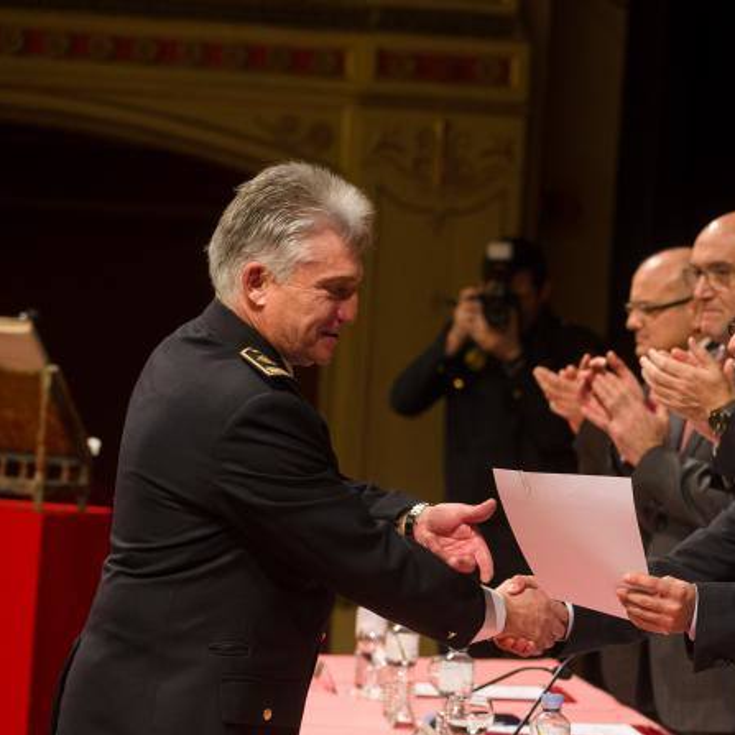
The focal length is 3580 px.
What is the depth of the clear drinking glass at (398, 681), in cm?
641.0
